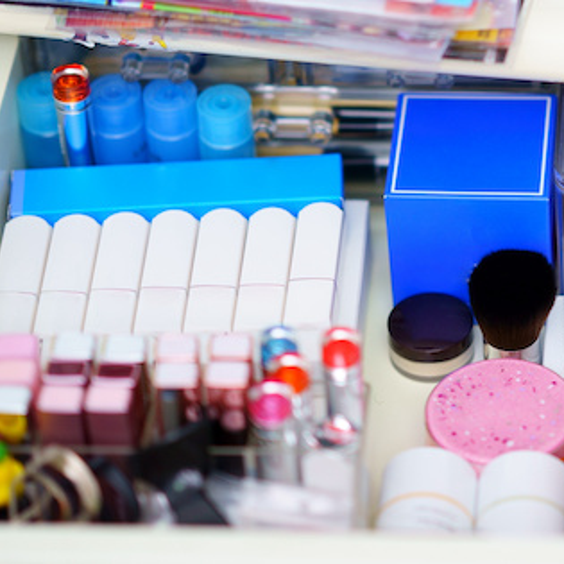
<question>Figure out the length of the teal box at column 179, row 187. A rough figure will do.</question>
<answer>142 mm</answer>
<question>i need the depth for the teal box at column 179, row 187
A rough figure will do.</question>
<answer>882 mm</answer>
<question>I'm about to grab the blue cardboard box at column 466, row 185. How wide is it? A rough figure will do.</question>
<answer>76 mm</answer>
<question>Give me the range from the camera to the blue cardboard box at column 466, row 185. A rough figure will do.</question>
<answer>846 mm</answer>
